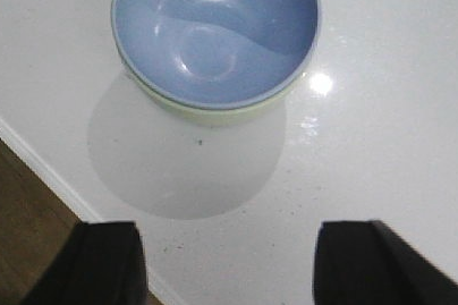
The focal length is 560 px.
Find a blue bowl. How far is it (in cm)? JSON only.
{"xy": [215, 2], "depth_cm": 41.5}
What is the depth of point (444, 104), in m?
0.412
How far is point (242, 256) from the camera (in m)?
0.356
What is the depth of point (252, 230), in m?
0.364
